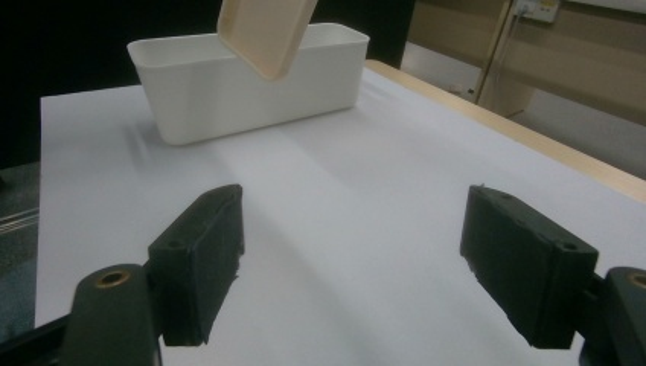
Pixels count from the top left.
Input: From the camera, how far is the bin at 244,84 in centimeters?
Output: 36.4 cm
Input: From the camera, how far is point 124,157 in centimeters?
Output: 34.9 cm
Input: From the camera, how far is point 544,144 in centimeters?
Output: 46.1 cm
Input: From the camera, how far is point 323,29 in centimeters?
Output: 47.9 cm
Input: From the camera, how far is point 482,61 in centimeters?
Output: 163.5 cm
